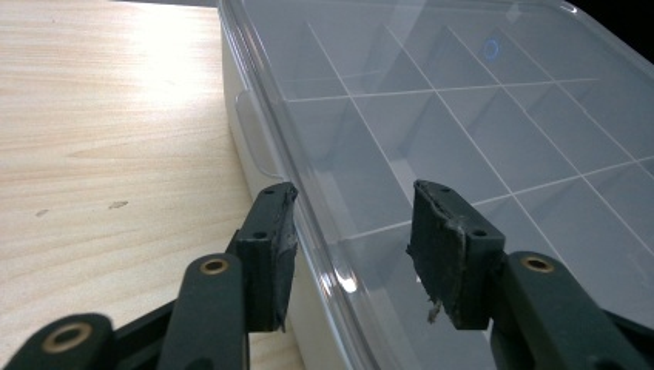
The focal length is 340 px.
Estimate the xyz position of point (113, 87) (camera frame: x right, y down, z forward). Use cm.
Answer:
(-14.2, -6.5, 22.0)

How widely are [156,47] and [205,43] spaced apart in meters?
0.037

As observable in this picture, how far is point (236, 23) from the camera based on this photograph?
0.159 m

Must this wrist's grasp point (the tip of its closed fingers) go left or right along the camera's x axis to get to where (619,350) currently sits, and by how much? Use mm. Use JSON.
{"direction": "right", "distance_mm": 31}

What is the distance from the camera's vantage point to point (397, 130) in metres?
0.168

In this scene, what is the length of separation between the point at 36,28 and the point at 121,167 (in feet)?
0.444

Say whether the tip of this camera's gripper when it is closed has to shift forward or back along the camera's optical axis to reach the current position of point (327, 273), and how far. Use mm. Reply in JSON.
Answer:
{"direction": "back", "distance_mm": 30}

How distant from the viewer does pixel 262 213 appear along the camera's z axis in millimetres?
82

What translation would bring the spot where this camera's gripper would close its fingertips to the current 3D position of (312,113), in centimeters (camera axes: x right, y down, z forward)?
(-1.7, -4.1, 4.4)

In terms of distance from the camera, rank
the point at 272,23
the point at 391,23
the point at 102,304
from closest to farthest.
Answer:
the point at 102,304
the point at 272,23
the point at 391,23

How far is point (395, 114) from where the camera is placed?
0.174m

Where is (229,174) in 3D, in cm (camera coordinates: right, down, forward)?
(-6.0, -0.6, 20.6)

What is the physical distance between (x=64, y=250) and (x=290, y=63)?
143mm

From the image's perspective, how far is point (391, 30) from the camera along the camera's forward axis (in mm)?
215

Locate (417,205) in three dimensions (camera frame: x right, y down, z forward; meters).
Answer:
(0.025, 0.006, 0.094)

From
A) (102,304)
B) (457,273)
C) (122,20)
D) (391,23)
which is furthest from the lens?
(122,20)

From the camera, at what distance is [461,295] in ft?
0.238

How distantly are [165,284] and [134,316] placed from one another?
1.8 cm

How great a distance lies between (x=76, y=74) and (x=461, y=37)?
0.263m

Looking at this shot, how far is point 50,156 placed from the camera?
183 millimetres

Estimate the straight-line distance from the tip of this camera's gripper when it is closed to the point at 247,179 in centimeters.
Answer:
9.6

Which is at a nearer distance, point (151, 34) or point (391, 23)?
point (391, 23)

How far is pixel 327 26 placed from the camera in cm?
19.8

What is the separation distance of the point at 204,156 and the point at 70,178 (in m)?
0.070

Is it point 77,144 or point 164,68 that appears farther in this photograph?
point 164,68

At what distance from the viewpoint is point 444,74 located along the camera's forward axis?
207mm

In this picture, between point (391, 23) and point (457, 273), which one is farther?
point (391, 23)
